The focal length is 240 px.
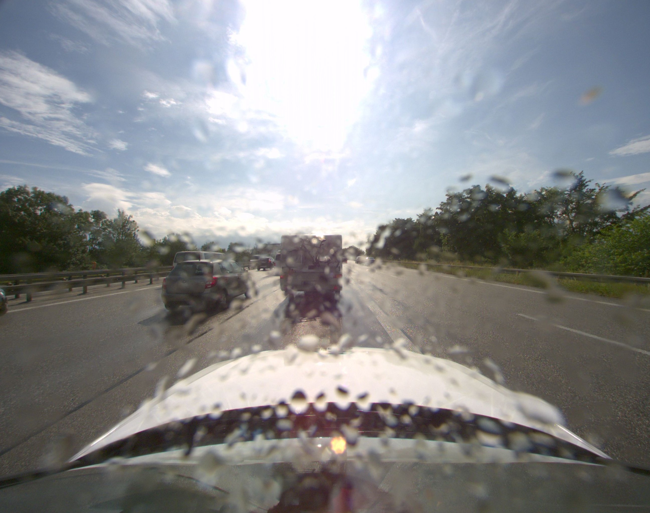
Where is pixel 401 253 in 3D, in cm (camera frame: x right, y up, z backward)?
(1393, 34, -4742)

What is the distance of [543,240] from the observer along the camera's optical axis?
19.9 m

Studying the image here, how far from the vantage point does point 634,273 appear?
1001 cm

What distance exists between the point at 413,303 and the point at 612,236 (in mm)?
11386

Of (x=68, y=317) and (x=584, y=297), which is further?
(x=584, y=297)

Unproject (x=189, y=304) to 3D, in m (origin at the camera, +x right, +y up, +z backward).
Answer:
(-3.68, -1.29, -6.38)

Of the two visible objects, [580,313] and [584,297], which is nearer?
[580,313]

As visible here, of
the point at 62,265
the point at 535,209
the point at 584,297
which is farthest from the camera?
the point at 62,265

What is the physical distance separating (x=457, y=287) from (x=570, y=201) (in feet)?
75.4

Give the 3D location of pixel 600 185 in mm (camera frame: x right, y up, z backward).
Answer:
(27709, 7038, -24861)

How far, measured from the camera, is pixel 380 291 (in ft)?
34.8

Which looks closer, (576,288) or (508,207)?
(576,288)

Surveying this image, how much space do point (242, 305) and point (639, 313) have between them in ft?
35.3

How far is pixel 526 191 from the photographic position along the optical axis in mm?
26184

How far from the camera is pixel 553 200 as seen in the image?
78.5ft

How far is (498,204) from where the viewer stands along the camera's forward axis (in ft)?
83.3

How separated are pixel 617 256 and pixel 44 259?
5095 cm

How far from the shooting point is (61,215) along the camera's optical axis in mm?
36902

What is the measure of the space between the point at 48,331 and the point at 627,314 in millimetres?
13393

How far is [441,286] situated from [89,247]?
53024mm

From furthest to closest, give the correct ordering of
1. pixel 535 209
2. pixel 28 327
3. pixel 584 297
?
1. pixel 535 209
2. pixel 584 297
3. pixel 28 327

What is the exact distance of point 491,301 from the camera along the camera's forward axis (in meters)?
7.90

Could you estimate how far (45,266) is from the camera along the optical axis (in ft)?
97.4
